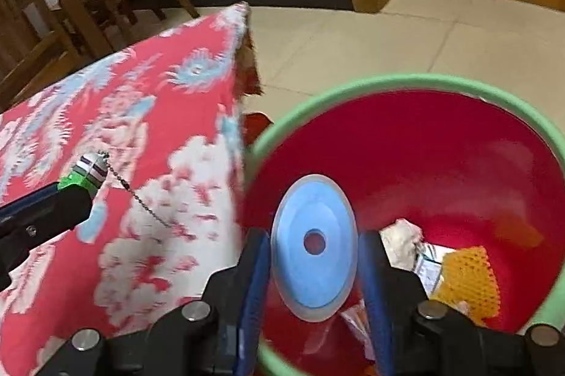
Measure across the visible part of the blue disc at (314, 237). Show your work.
Physical span ≈ 5.3 cm
Opposite edges: (314, 174), (314, 322)
Span in the image = 322 - 174 = 148 px
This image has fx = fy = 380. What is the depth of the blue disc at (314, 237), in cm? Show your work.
Distance = focal length * physical span / span in the image = 380 * 5.3 / 148 = 13.6 cm
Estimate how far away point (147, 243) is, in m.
0.224
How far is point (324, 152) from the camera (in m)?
0.329
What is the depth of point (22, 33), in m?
0.911
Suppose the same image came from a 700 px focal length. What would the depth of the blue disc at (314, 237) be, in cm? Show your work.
Distance = focal length * physical span / span in the image = 700 * 5.3 / 148 = 25.1 cm
